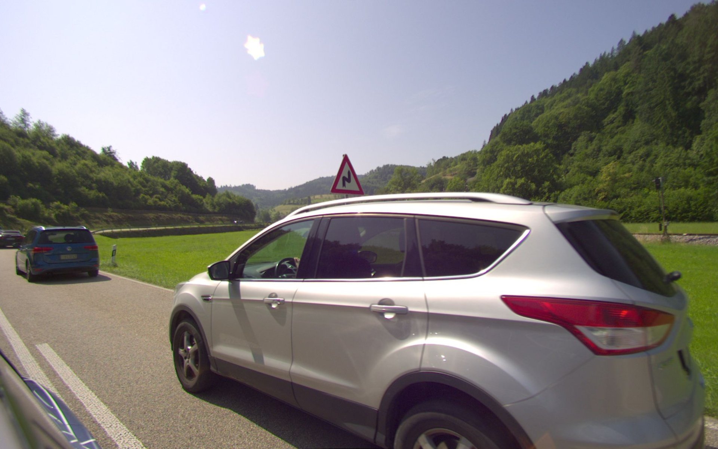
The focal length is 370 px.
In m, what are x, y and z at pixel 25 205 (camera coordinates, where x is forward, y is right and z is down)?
(73.78, -64.76, -3.31)

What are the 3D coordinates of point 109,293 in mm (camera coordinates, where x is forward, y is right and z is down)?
(9012, -5902, 1644)

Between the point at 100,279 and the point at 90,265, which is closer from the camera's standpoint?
the point at 90,265

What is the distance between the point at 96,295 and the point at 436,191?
31.3ft

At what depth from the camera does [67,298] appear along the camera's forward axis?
831 cm

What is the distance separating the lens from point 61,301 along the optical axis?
804 cm

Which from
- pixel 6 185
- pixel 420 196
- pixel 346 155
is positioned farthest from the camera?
pixel 6 185

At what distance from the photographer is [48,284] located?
10.3 meters

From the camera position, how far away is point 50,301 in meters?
8.07

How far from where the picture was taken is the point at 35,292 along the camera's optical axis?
924 cm

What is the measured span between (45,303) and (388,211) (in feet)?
28.9

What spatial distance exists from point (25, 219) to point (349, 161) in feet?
307

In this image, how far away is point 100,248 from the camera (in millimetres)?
10677

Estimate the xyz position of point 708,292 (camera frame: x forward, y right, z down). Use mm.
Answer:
(1211, 1152, 218)

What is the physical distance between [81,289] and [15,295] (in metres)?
1.31

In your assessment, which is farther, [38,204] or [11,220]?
[38,204]

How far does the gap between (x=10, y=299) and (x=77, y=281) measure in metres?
2.93

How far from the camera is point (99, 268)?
1058 cm

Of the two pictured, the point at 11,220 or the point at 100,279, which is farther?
the point at 11,220

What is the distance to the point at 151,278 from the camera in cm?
1168

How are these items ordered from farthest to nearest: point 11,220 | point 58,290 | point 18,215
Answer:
point 18,215 → point 11,220 → point 58,290

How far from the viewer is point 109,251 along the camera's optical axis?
1096 cm

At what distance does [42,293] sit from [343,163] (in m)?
8.29
